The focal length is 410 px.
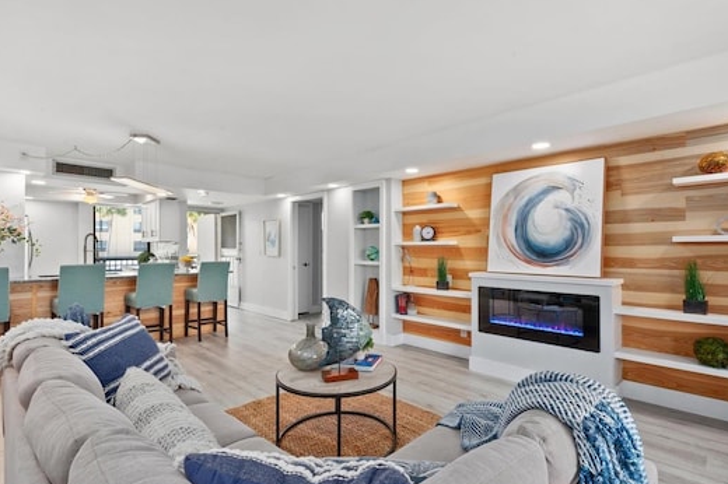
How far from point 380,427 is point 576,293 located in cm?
204

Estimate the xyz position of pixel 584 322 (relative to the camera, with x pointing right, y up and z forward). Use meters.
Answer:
(1.92, -0.70, 3.46)

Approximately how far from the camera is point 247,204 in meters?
8.07

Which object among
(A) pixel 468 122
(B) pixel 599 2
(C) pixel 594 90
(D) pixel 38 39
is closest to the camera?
(B) pixel 599 2

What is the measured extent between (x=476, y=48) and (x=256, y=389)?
320 centimetres

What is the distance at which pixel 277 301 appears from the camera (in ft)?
23.8

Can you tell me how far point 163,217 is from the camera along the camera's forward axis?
716 centimetres

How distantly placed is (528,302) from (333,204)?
10.7 feet

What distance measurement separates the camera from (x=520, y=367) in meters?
3.82

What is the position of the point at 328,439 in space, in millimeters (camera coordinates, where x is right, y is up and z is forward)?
(-231, -1299, 2664)

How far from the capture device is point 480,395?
11.3 ft

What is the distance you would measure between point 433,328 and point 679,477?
116 inches

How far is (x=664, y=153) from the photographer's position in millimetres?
3215

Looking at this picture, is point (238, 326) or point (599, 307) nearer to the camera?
point (599, 307)

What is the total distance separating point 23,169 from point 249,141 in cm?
261

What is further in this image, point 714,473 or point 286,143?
point 286,143

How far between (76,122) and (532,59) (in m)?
4.01

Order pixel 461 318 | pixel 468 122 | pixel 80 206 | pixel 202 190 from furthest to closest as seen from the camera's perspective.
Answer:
pixel 80 206
pixel 202 190
pixel 461 318
pixel 468 122

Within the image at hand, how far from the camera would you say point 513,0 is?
2.00 meters

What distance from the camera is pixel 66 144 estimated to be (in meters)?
4.70

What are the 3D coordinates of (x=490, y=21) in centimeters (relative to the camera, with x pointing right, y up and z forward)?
(69, 120, 218)

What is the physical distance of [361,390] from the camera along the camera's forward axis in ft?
7.28

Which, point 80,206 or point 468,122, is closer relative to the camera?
point 468,122
